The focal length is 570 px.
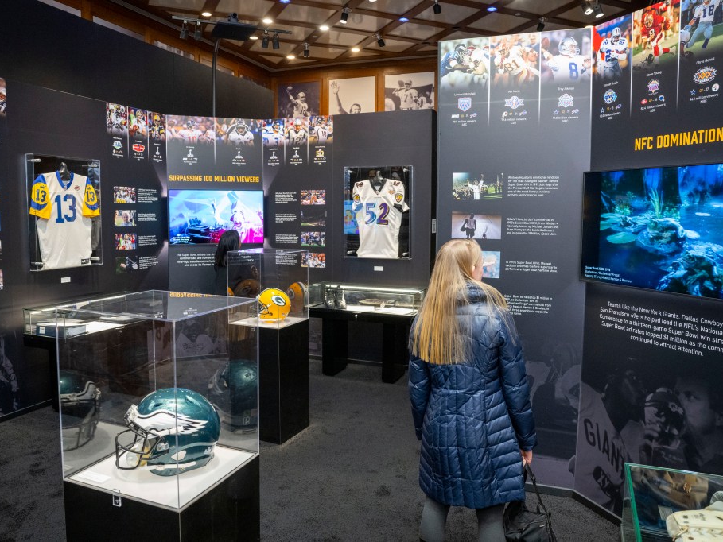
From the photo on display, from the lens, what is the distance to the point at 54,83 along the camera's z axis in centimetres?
554

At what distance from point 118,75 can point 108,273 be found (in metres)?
2.23

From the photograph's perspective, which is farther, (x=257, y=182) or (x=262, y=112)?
(x=262, y=112)

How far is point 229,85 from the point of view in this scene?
840 cm

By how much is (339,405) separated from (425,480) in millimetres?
3069

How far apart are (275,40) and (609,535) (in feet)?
23.3

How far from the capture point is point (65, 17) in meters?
5.64

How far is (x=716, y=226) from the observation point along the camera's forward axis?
8.77 ft

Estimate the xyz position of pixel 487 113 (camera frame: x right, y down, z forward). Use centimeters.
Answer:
(82, -103, 373)

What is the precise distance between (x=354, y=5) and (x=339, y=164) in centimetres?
225

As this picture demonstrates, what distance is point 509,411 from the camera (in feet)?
7.85

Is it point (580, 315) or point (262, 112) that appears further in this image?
point (262, 112)

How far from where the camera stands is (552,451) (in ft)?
12.1

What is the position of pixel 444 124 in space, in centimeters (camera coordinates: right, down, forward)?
(56, -99, 385)

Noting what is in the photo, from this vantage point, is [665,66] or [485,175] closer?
[665,66]

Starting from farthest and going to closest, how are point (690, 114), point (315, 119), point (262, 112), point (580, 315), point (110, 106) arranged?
point (262, 112), point (315, 119), point (110, 106), point (580, 315), point (690, 114)

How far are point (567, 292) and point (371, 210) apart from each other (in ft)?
11.4

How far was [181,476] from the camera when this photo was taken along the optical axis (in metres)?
2.03

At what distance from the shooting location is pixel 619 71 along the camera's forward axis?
3.28 m

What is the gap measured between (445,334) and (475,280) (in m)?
0.28

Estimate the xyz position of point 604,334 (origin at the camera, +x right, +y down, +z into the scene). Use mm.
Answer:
(1437, 375, 3395)

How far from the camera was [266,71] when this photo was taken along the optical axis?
1099 cm

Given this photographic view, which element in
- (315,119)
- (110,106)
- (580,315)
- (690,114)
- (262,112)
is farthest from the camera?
(262,112)
